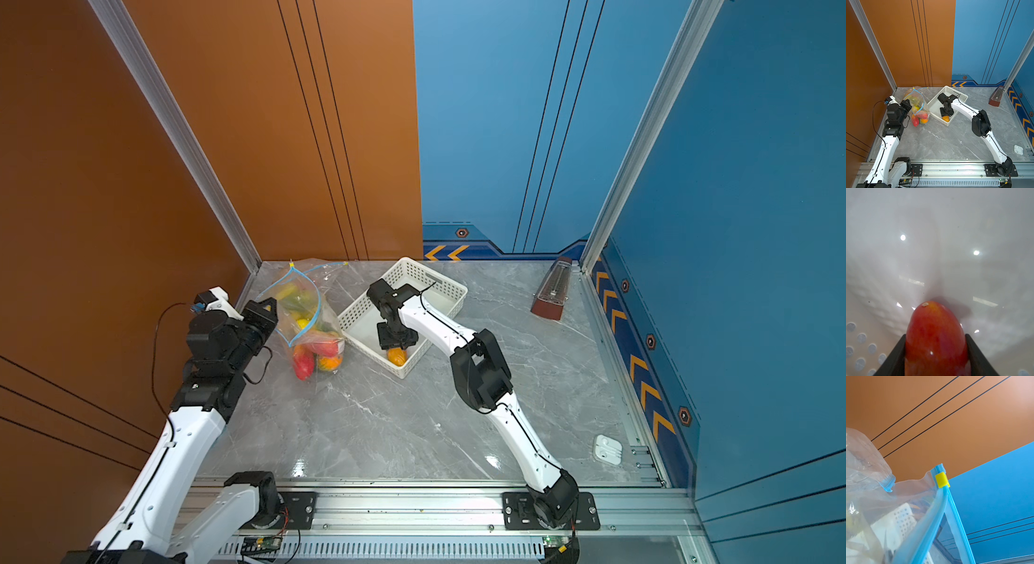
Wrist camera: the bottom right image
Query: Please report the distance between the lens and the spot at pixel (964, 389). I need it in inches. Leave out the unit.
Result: 18.3
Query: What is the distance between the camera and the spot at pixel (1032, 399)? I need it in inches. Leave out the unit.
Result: 19.8
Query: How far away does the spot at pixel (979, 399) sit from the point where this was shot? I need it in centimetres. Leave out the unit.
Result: 48.4
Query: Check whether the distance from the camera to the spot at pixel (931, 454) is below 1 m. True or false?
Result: true
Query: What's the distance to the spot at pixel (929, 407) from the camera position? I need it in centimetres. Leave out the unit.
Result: 47.9
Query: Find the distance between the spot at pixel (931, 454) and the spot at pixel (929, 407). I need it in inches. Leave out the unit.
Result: 6.0
